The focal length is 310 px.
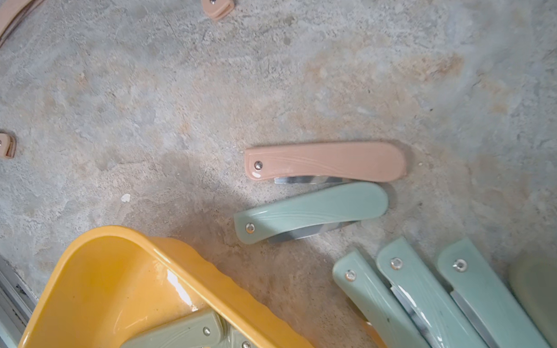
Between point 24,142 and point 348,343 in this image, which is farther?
point 24,142

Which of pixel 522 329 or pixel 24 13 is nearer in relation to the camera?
pixel 522 329

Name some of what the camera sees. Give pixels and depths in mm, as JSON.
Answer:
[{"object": "pale teal knife", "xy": [312, 211], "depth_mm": 198}, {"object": "mid-counter knife", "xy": [325, 161], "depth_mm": 200}]

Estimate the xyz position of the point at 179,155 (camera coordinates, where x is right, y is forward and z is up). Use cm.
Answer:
(-8.0, 23.8, 1.3)

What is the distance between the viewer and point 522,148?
0.182m

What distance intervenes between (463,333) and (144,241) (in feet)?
0.587

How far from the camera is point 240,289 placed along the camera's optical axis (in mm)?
193

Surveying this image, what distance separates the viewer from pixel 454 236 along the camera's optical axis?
18.5 centimetres

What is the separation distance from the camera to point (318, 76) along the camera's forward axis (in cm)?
21.6

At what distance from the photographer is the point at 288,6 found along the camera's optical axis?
22.6 centimetres

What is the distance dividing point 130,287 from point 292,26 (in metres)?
0.220

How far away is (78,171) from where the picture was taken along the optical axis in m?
0.263

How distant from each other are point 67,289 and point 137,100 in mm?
147

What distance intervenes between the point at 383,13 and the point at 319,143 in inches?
3.43

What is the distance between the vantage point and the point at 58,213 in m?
0.264

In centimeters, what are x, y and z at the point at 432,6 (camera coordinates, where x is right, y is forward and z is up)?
(9.1, 20.2, 9.3)

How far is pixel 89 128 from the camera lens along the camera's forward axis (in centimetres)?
26.4
